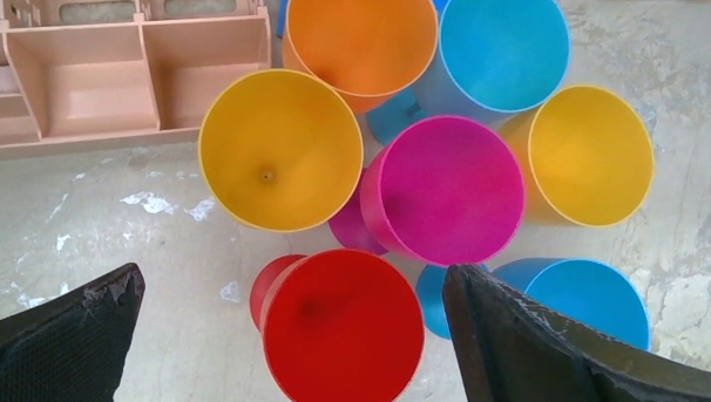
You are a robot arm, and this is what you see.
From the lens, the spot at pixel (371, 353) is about 282 mm away.
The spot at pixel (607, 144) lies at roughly 328 mm from the camera.
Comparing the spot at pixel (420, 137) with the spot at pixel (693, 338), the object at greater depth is the spot at pixel (693, 338).
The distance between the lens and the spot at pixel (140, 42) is 313 mm.
